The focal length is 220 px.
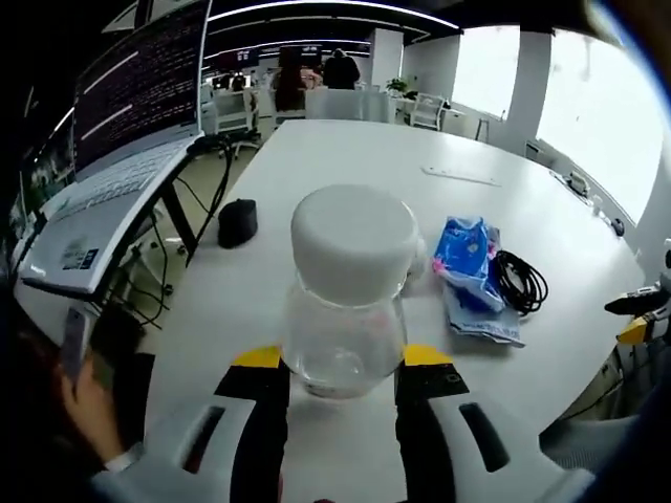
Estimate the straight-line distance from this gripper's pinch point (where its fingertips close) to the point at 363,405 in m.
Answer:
0.093

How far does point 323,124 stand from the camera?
33.05 inches

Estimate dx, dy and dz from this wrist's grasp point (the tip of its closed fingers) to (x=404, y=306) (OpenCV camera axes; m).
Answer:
(0.071, 0.012, 0.109)

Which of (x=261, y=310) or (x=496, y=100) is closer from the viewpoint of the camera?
(x=261, y=310)

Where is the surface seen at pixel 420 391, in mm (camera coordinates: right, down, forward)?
(27, 48, 61)

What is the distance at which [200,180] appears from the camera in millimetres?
2005

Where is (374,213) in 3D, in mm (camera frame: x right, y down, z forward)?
(8, -9, 56)

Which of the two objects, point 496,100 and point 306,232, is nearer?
point 306,232

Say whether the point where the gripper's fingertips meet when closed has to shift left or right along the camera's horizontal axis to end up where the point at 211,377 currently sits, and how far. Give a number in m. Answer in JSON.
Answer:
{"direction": "left", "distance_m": 0.122}

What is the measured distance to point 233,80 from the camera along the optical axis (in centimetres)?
196.8

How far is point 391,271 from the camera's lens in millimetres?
54

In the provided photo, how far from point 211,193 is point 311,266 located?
2.210 metres

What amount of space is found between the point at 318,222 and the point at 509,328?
0.267 m

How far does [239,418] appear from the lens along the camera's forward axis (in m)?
0.047

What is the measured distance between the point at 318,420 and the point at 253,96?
3.185 m

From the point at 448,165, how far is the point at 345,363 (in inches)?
26.04

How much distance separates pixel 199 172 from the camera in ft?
7.113

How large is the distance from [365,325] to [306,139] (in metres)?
0.702

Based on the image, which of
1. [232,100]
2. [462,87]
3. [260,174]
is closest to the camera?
[260,174]

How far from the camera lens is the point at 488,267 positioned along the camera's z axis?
0.243 meters

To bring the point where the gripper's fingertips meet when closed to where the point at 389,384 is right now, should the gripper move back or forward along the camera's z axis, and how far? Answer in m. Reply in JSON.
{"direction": "forward", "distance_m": 0.047}

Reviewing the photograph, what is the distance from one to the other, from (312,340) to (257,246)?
0.784 ft

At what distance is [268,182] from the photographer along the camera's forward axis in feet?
1.382

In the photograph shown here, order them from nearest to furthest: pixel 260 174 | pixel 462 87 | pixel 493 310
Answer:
1. pixel 493 310
2. pixel 260 174
3. pixel 462 87

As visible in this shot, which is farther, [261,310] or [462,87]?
[462,87]

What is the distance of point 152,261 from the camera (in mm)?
1090

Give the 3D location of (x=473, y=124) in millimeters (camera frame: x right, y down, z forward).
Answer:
(2286, -2185, 2896)
